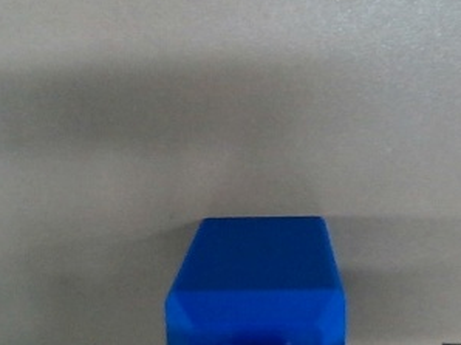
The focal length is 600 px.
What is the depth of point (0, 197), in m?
0.21
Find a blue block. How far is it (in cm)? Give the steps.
Location: (256, 311)
Edges: (167, 338), (344, 338)
Span in the image = 344 - 167 = 177 px
Actual span ≈ 4.5 cm
Distance = focal length · actual span / span in the image = 600 · 4.5 / 177 = 15.3 cm
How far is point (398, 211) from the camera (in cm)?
22.0
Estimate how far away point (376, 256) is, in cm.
22.2
